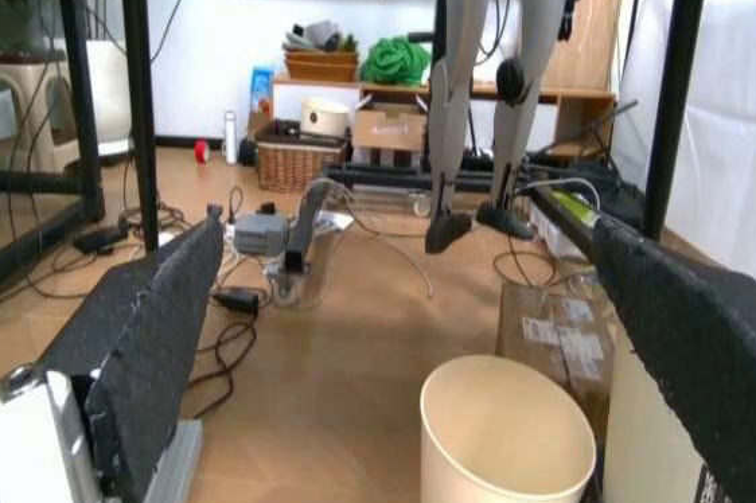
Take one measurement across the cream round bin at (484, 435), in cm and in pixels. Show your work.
Actual size ≈ 22.7 cm
Opposite edges: (421, 435), (593, 435)
Size in the image = 593 − 421 = 172 px
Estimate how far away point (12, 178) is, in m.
1.70
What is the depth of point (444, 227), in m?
1.20
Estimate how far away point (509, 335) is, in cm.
84.4
